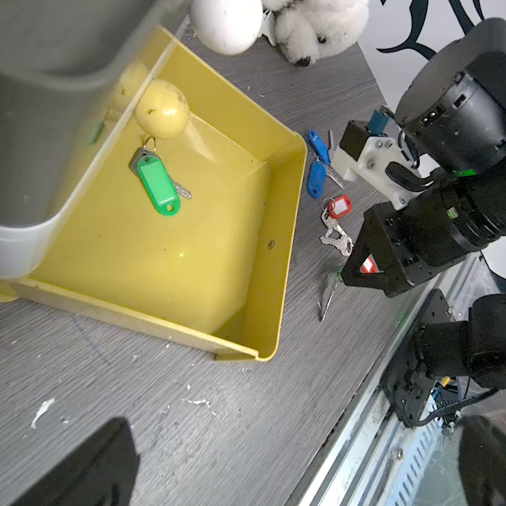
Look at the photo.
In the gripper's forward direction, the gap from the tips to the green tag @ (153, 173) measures 20.6 cm.
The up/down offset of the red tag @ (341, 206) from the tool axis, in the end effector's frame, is 7.3 cm down.
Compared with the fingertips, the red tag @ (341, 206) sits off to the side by 6.5 cm right.
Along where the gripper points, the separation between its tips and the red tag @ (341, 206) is 35.5 cm.
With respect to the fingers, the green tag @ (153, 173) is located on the left.
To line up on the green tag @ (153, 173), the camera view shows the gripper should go up.
